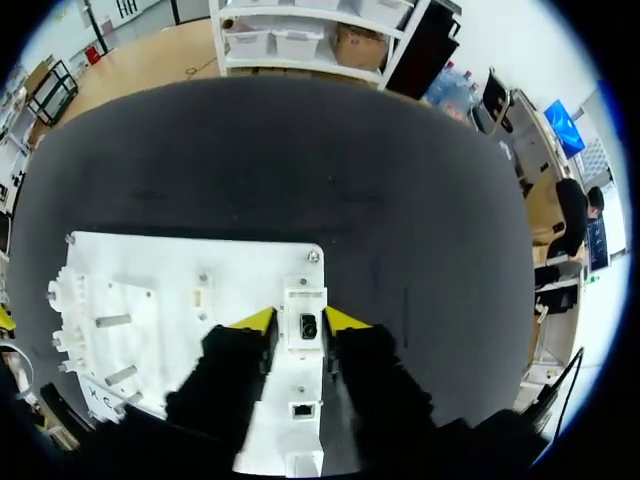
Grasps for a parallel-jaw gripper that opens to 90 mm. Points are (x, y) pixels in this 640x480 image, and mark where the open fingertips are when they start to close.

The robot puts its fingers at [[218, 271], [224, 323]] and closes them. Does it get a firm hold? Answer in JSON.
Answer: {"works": false, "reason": "misses"}

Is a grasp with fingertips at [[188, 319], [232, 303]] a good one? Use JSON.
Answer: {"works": false, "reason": "slips"}

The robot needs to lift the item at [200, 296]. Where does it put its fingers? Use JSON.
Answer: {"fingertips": [[184, 293], [223, 298]]}

